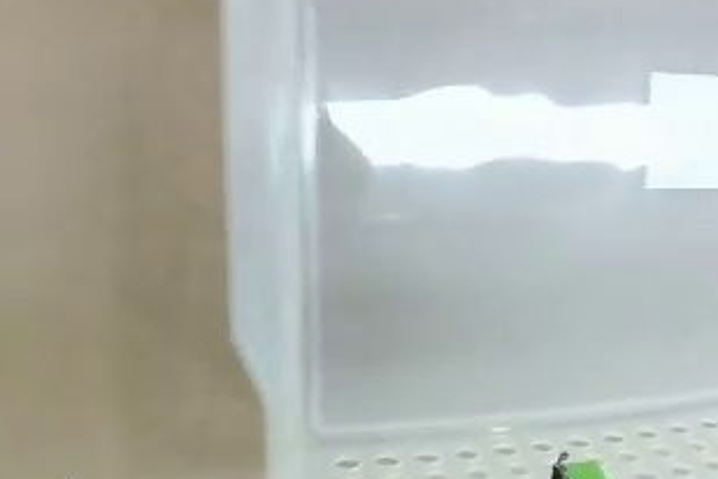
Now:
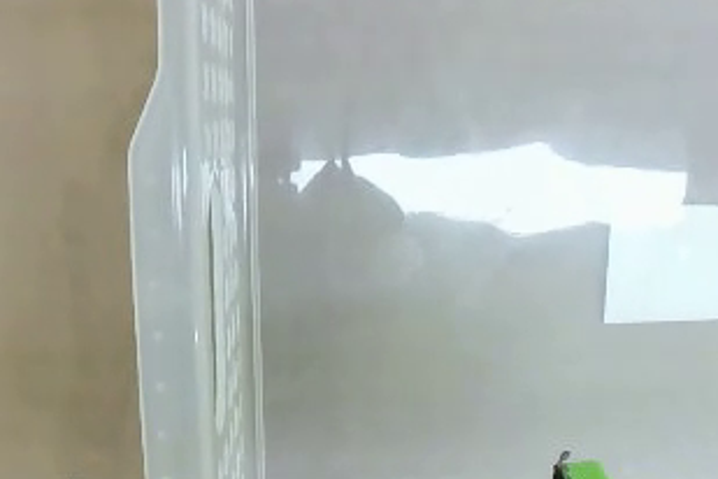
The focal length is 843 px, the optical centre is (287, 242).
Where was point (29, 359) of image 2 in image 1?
[80, 229]
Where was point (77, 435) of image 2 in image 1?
[129, 307]
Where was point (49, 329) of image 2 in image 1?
[102, 196]
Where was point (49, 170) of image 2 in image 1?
[104, 35]
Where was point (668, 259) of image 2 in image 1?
[703, 129]
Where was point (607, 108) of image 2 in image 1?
out of view
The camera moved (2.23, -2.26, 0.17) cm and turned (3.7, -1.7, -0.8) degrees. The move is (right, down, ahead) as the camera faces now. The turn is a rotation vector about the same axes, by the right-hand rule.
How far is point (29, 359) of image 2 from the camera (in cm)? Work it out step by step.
Match in image 1: (80, 229)
Lens distortion: too large to triangulate
Depth ≈ 23.1 cm
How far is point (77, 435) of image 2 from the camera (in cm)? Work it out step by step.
Match in image 1: (129, 307)
Lens distortion: too large to triangulate
Depth ≈ 23.5 cm
